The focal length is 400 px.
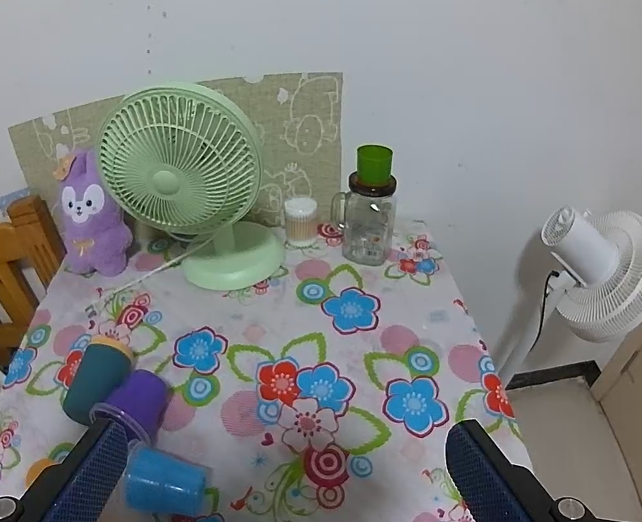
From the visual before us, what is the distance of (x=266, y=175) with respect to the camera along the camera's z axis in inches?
27.66

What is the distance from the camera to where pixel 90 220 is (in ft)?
1.936

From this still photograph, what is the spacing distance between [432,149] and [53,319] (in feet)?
2.421

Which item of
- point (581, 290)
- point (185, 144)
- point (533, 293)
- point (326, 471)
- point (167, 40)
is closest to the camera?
point (326, 471)

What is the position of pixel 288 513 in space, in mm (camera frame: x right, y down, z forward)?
(-29, 255, 344)

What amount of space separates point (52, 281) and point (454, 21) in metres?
0.863

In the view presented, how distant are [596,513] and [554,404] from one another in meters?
0.454

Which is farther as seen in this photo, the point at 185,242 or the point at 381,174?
the point at 185,242

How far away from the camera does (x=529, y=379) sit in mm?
1278

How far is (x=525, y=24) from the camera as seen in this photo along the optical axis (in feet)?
1.831

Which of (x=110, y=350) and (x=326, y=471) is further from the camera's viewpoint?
(x=110, y=350)

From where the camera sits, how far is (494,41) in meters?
0.579

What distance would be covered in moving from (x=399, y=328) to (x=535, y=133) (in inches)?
19.88

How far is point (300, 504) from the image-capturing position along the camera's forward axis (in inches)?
13.88

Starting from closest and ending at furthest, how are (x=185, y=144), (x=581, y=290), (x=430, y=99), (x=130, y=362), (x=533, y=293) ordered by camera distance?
1. (x=185, y=144)
2. (x=130, y=362)
3. (x=430, y=99)
4. (x=581, y=290)
5. (x=533, y=293)

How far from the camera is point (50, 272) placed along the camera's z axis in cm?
68.6

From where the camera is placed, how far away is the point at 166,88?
394 millimetres

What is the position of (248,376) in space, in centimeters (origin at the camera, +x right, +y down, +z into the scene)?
(-9.1, 14.6, 48.5)

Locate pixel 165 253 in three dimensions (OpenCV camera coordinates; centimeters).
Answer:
(-28.4, -1.9, 69.5)

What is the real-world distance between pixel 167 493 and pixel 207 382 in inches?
7.04

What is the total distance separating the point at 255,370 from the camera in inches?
19.36

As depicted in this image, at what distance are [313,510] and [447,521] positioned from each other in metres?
0.143

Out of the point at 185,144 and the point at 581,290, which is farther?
the point at 581,290
